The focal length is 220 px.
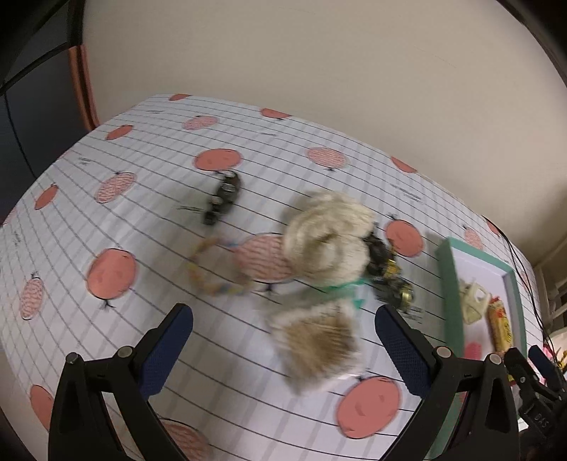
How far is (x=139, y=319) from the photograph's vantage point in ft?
0.529

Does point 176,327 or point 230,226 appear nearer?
point 176,327

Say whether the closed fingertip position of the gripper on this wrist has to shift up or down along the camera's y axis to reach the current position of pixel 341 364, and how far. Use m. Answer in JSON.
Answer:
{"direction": "down", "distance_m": 0.052}

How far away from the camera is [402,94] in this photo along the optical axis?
31.8 cm

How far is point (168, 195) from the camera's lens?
0.248 metres

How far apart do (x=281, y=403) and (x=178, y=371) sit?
9.0 centimetres

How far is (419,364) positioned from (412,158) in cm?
48.9

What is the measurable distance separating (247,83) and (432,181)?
487 mm

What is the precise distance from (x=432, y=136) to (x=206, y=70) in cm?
59.9

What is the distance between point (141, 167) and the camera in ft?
0.895

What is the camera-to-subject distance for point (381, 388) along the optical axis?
0.510ft

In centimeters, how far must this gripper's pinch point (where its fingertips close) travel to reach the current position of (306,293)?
7.7

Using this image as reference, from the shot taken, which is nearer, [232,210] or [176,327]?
[176,327]

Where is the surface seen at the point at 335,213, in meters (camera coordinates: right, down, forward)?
(0.048, -0.028, 0.193)

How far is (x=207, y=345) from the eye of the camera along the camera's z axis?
16.3 centimetres

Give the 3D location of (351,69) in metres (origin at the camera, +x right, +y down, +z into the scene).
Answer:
(0.143, -0.361, 0.326)

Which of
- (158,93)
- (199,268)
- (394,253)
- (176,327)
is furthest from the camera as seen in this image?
(158,93)

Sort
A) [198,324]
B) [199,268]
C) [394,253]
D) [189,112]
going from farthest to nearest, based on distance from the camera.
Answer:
[189,112] → [394,253] → [199,268] → [198,324]

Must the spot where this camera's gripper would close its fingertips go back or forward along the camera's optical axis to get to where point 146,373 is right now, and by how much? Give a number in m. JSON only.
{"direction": "back", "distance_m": 0.074}

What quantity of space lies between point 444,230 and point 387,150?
9.10 inches

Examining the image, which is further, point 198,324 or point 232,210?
point 232,210

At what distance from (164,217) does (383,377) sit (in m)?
0.291

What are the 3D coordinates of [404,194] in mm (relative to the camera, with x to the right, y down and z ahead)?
(208, -84, 321)

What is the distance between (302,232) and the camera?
214 mm

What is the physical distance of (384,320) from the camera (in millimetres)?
97

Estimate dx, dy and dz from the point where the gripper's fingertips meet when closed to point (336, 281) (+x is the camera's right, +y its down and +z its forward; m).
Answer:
(0.046, -0.003, 0.047)

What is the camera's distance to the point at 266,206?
0.845ft
